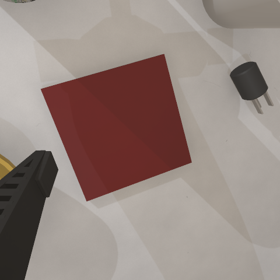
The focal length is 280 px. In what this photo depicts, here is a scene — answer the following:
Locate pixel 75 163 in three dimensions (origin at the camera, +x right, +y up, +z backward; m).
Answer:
(-0.054, -0.020, -0.241)

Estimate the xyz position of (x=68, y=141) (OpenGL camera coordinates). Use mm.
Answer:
(-59, -1, -236)

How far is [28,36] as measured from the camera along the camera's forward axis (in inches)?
8.56

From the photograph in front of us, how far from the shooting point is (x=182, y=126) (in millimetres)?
251

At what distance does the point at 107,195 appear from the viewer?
0.26 meters

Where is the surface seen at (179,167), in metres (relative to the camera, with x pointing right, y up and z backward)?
(0.039, -0.027, -0.267)

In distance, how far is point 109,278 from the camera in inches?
11.13

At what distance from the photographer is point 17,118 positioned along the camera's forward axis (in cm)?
23.0

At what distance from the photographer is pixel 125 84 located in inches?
9.16

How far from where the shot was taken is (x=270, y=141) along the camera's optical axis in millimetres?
279

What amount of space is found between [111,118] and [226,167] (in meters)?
0.13

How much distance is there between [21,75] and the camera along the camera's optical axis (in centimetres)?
22.3

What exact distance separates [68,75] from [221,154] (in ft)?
0.53

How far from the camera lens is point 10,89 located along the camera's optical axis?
22.4 centimetres
